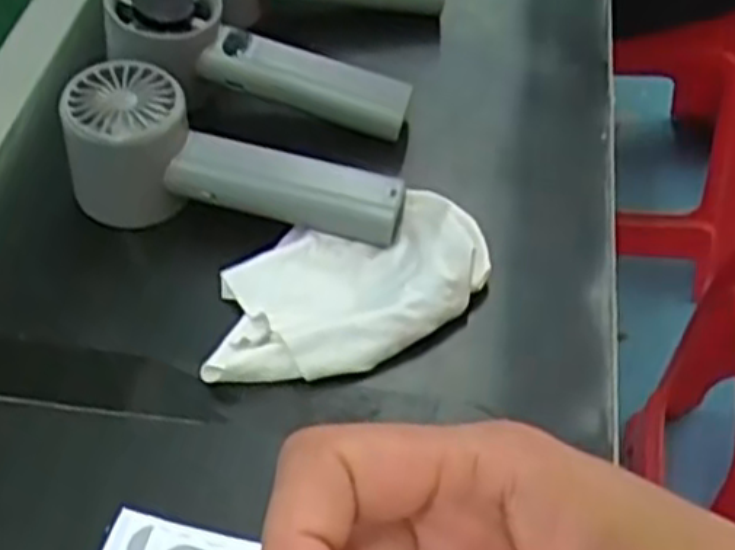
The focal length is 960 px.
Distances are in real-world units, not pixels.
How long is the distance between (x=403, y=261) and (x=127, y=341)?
4.99 inches

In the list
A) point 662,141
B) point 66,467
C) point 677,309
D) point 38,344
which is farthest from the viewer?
point 662,141

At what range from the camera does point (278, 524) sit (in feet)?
0.567

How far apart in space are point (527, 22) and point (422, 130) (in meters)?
0.130

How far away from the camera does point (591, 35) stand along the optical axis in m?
0.593

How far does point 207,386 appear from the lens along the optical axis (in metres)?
0.394

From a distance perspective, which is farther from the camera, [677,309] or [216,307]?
[677,309]

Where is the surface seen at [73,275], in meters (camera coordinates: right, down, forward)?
(-0.135, 0.000, 0.435)

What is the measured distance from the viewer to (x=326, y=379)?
0.395m

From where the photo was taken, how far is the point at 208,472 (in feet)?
1.215

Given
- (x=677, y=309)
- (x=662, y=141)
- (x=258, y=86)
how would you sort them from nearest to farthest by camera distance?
1. (x=258, y=86)
2. (x=677, y=309)
3. (x=662, y=141)

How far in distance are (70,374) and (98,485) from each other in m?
0.055

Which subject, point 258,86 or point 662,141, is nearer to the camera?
point 258,86

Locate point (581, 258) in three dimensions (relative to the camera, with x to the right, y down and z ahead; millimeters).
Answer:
(98, -8, 445)

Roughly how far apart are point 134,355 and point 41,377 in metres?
0.039

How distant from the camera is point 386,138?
0.500m

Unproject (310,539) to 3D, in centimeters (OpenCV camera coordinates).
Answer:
(-1.0, 4.7, 17.0)

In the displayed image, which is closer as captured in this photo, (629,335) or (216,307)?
(216,307)

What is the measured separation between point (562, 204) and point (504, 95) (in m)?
0.095

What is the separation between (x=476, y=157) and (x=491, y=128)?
0.033m

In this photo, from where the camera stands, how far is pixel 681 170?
1969 mm

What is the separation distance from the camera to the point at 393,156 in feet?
1.642

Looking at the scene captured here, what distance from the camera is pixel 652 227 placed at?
1301mm
